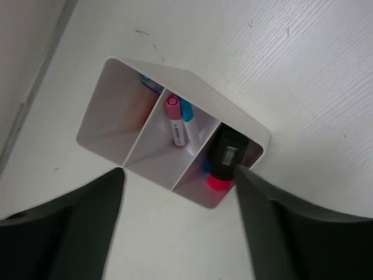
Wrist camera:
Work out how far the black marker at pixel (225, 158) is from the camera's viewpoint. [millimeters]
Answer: 224 millimeters
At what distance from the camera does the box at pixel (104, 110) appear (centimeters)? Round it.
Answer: 22 centimeters
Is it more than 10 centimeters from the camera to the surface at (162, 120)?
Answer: Yes
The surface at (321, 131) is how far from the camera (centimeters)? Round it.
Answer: 25 centimeters
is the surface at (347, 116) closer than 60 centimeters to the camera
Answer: Yes
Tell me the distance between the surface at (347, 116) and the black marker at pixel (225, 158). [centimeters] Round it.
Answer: 14 centimeters
